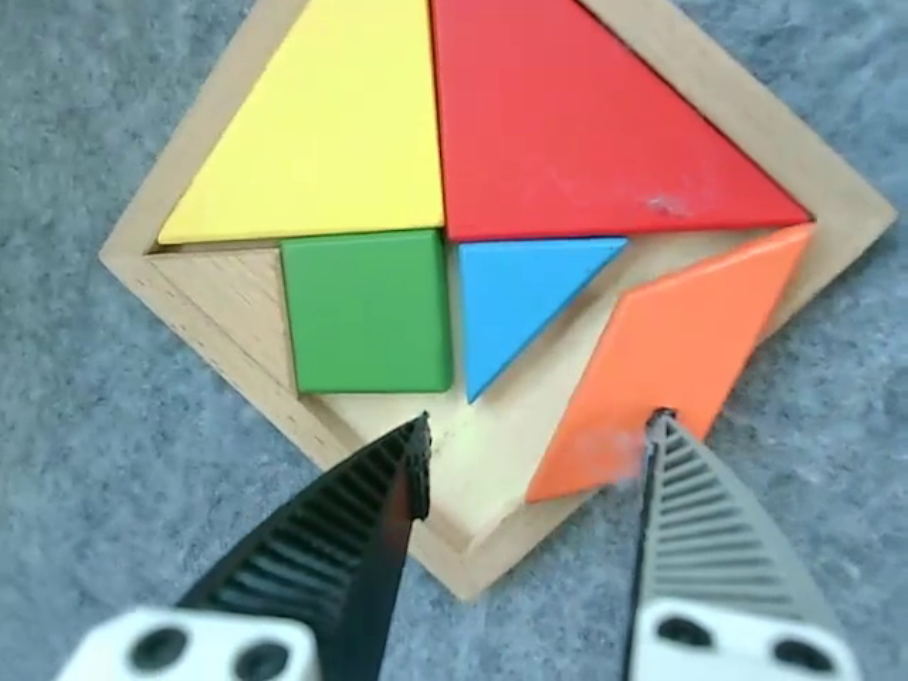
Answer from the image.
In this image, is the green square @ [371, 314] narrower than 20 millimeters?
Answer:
nope
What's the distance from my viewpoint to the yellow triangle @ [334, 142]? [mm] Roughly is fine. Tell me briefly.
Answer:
Somewhere near 133 millimeters.
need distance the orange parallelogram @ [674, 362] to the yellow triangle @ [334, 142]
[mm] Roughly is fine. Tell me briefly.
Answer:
Looks like 81 millimeters.
